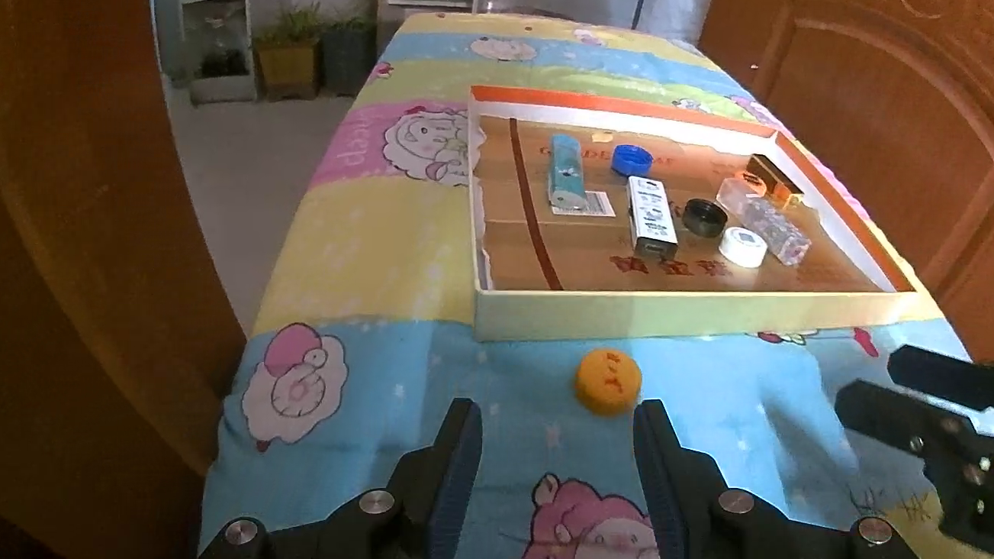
In screen terms, is the yellow-orange cap seen at (607, 380) up or down from the black cap seen at (702, 216)? down
Would carrying the blue cap seen at (630, 159) to the shallow cardboard tray seen at (676, 310) move it farther from the camera or closer to the camera? closer
Which vertical direction in the image is the yellow-orange cap seen at (607, 380) from the white cap seen at (744, 247)? Answer up or down. down
Which 3D move takes the black cap seen at (702, 216) to the teal tube seen at (565, 170), stated as camera left/right, up/down and forward/back distances? [centimetres] left by 9.1, then up by 3.1, then forward by 0.6
Would the yellow-orange cap seen at (607, 380) be too wide for fingers opened to 1 centimetre? Reply YES or NO. YES
Please say which way the white cap seen at (744, 247) must be moved horizontally for it to be centred in this photo. left
The yellow-orange cap seen at (607, 380) doesn't move, so does the black cap seen at (702, 216) have to travel farther from the camera or closer to the camera to get to it? closer
